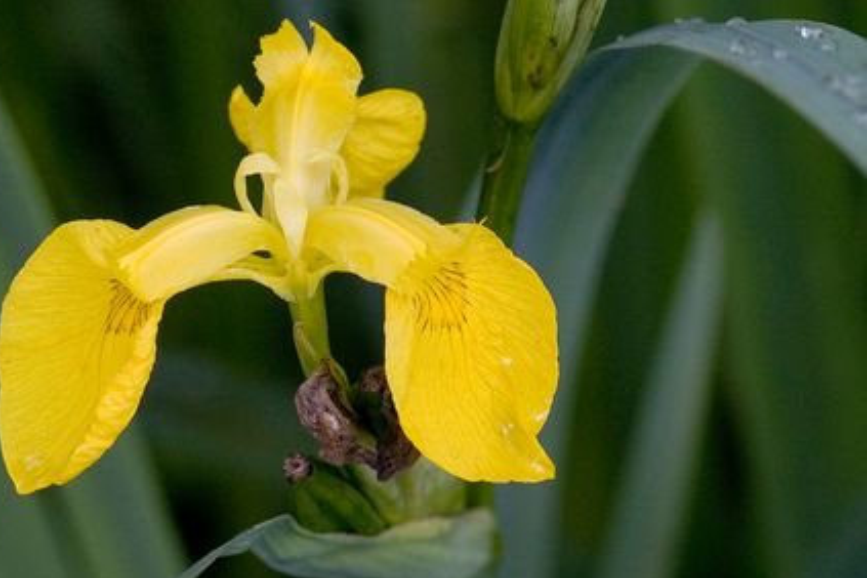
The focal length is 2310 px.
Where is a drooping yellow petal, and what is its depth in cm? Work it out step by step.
Location: (453, 335)
Edges: (372, 199), (540, 478)
Apparent size = √((540 - 372)² + (478 - 199)²) = 326 px
Real size ≈ 4.5 cm
Depth = focal length · real size / apparent size = 2310 · 4.5 / 326 = 31.9 cm
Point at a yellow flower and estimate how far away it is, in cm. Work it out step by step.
Location: (287, 251)
Edges: (5, 308), (525, 267)
Apparent size = √((525 - 5)² + (308 - 267)²) = 522 px
Real size ≈ 7.4 cm
Depth = focal length · real size / apparent size = 2310 · 7.4 / 522 = 32.7 cm
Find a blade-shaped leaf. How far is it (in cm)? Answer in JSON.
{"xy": [652, 499], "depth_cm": 43.9}
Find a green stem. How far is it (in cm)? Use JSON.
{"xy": [480, 494], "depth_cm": 35.1}
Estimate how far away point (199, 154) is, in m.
0.573
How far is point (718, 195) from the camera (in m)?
0.485
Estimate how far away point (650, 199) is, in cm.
53.7
